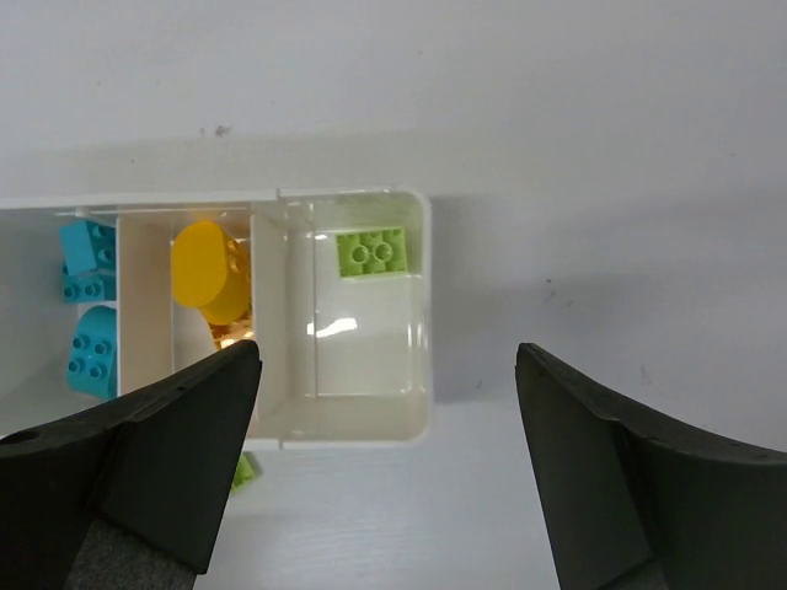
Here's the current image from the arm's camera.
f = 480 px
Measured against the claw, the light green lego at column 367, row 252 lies left.
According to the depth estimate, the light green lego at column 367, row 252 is 328 mm from the camera.
